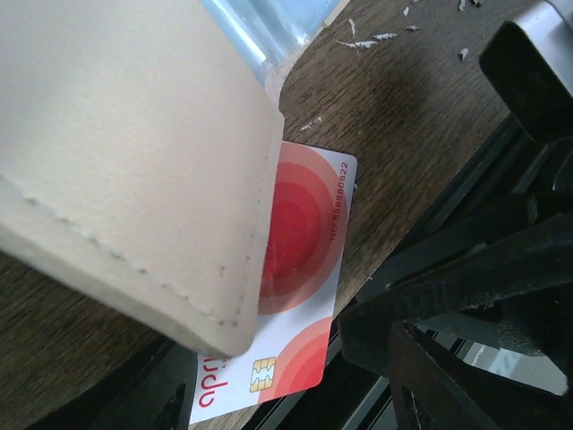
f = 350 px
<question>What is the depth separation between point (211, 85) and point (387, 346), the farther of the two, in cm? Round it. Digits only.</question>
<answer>3</answer>
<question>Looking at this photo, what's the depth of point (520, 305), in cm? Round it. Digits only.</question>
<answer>14</answer>
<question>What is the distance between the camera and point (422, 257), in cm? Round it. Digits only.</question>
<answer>15</answer>
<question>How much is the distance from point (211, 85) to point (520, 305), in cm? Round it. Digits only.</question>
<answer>14</answer>
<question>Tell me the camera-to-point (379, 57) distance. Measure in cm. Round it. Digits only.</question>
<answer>12</answer>
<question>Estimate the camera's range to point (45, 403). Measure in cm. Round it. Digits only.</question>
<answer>8</answer>
